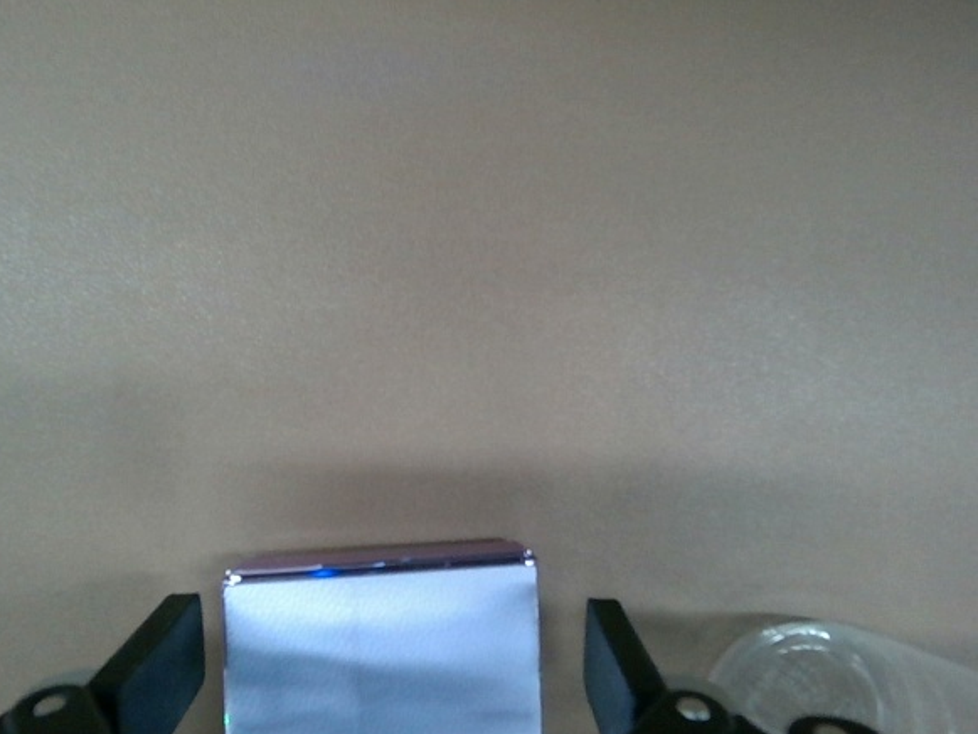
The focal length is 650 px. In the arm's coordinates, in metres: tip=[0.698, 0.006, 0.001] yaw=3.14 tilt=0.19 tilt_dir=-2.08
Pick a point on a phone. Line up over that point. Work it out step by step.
Phone: at (384, 669)
Spot straight below the gripper: (400, 615)
Error right in the picture ≈ -0.004 m
Error up in the picture ≈ -0.009 m
Picture right, in the arm's axes = (cos(yaw), sin(yaw)) = (cos(3.14), sin(3.14)) = (-1.000, 0.002)
Picture up, in the arm's axes = (-sin(yaw), cos(yaw)) = (-0.002, -1.000)
Move = error right × picture right + error up × picture up = -0.004 × (-1.000, 0.002) + (-0.009) × (-0.002, -1.000) = (0.004, 0.009) m
Target = tip + move = (0.698, 0.006) + (0.004, 0.009) = (0.702, 0.015) m
Length of the move = √(0.004² + 0.009²) = 0.010 m
Lined up to begin with (within 0.02 m)? 0.010 < 0.02, so yes
